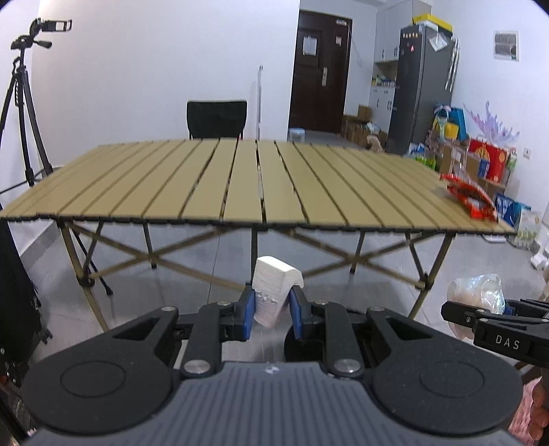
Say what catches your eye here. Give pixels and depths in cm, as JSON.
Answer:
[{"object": "folded white paper tissue", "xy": [275, 292], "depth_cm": 13.4}, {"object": "crumpled red snack wrapper", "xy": [472, 197], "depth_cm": 45.3}, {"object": "tan slatted folding table", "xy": [206, 182], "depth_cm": 45.7}, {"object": "black chair", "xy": [217, 118], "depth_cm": 138.3}, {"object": "grey tiled floor", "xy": [186, 294], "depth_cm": 85.8}]

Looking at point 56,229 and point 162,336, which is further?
point 56,229

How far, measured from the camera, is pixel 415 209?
1.413 feet

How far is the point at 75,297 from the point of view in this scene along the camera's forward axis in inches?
29.30

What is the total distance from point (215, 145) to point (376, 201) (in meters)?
0.49

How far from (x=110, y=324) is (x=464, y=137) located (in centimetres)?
318.6

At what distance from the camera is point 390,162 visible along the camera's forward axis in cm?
73.2

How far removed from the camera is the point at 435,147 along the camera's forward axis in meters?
2.27

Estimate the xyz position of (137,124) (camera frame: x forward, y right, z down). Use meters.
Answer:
(1.772, -1.133, -0.867)

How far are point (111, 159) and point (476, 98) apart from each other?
3121mm

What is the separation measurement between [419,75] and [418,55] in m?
0.26

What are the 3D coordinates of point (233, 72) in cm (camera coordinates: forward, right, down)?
(164.7, -30.5, -117.8)

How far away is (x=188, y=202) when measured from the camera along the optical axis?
1.243 feet

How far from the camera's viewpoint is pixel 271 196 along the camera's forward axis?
16.54 inches

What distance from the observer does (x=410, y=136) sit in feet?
8.08

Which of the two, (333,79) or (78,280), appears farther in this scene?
(333,79)

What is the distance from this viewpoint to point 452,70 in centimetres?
200.7

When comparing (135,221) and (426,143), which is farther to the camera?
(426,143)
